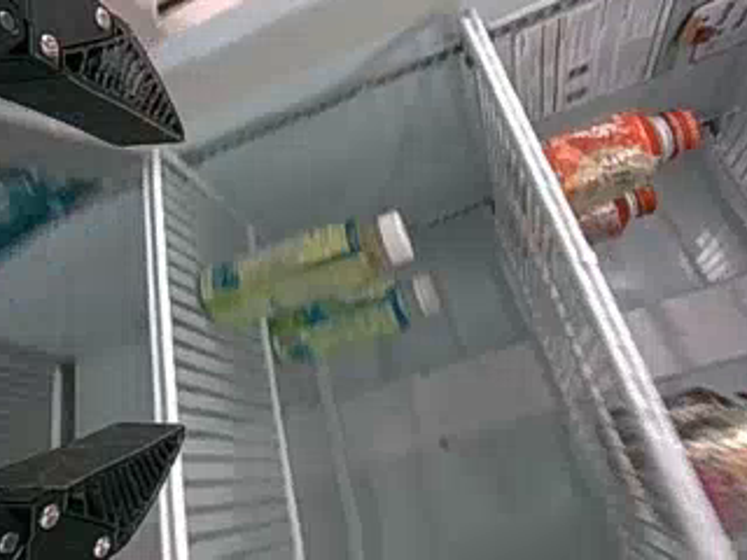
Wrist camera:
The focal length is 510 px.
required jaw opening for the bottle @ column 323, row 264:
0.05 metres
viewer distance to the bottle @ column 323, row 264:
0.40 metres
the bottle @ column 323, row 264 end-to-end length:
0.18 metres
